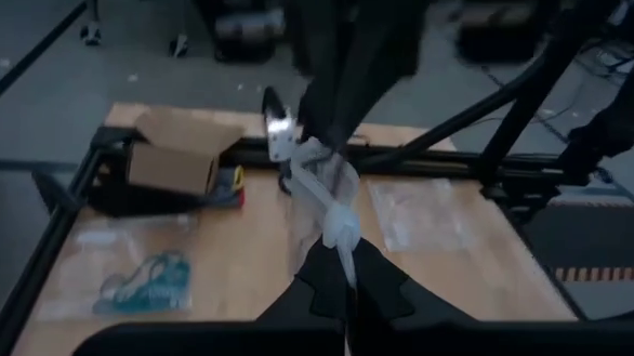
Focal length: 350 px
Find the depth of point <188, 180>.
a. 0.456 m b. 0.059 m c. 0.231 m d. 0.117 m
a. 0.456 m
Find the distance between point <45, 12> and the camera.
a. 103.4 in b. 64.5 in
a. 103.4 in
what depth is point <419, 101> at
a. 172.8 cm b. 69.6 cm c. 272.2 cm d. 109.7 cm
c. 272.2 cm
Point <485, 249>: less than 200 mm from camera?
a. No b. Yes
a. No
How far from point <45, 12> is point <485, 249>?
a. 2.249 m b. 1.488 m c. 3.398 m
c. 3.398 m
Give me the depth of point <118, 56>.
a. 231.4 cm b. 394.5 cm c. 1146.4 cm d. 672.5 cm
a. 231.4 cm
